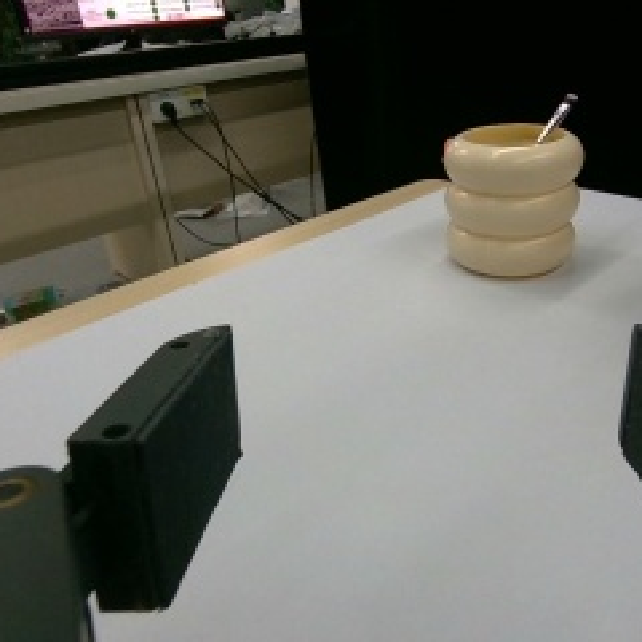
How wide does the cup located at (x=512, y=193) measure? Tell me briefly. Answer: 98 mm wide.
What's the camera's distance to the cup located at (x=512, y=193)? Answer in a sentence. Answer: Its depth is about 410 mm.
